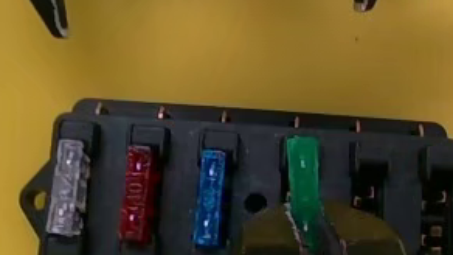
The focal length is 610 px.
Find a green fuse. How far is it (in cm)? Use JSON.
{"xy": [303, 148], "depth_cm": 10.4}
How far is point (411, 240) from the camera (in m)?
0.130
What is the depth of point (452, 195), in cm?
13.0
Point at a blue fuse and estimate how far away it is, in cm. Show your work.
Location: (207, 237)
Opposite edges: (208, 248), (210, 150)
Size in the image = √((210 − 208)² + (248 − 150)²) = 98 px
True size ≈ 2.0 cm
Distance from the camera = focal length × true size ÷ size in the image = 610 × 2.0 ÷ 98 = 12.4 cm
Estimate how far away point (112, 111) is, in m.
0.143
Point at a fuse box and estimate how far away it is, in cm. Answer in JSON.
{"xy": [145, 193], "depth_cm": 12.4}
